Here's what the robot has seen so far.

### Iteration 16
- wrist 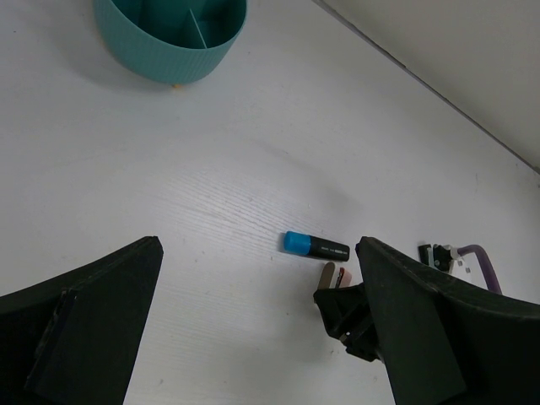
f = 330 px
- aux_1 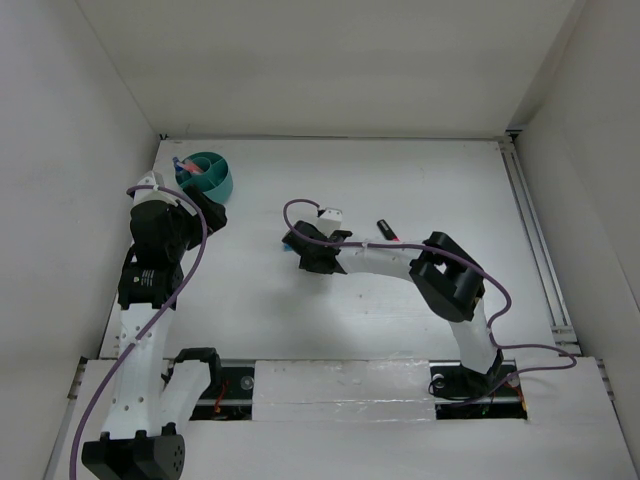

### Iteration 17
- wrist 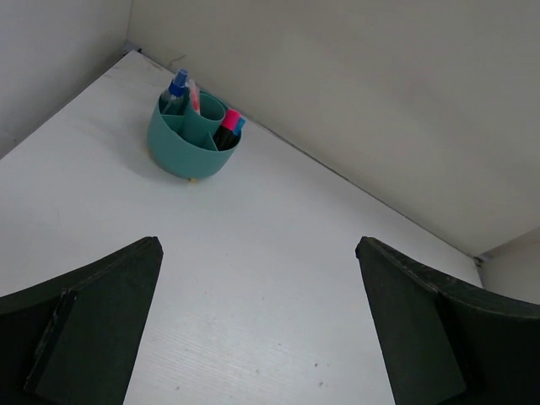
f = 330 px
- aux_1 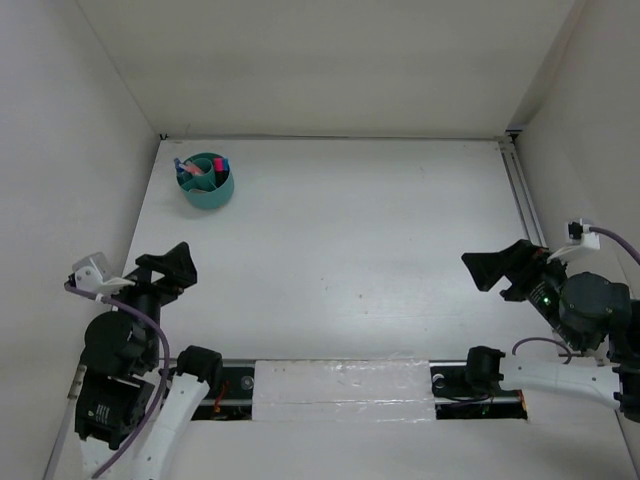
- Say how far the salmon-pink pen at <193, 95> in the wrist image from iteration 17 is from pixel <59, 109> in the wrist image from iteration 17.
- 27.8 centimeters
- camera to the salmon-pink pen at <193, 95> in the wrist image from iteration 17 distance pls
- 49.4 centimeters
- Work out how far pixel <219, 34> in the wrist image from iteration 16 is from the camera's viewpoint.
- 38.9 centimeters
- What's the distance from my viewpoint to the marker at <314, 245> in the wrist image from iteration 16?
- 43.7 centimeters
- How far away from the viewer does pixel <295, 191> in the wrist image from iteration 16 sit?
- 45.7 centimeters
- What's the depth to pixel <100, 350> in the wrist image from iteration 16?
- 9.8 centimeters
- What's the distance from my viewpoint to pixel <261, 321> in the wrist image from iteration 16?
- 40.3 centimeters
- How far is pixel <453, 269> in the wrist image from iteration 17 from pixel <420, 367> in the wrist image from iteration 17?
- 95.4 centimeters
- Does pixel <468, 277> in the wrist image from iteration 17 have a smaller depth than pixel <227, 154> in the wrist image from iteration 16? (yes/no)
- No
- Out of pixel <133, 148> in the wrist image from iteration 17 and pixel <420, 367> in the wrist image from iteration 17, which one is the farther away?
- Pixel <133, 148> in the wrist image from iteration 17
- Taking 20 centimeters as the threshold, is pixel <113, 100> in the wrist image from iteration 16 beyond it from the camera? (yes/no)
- Yes
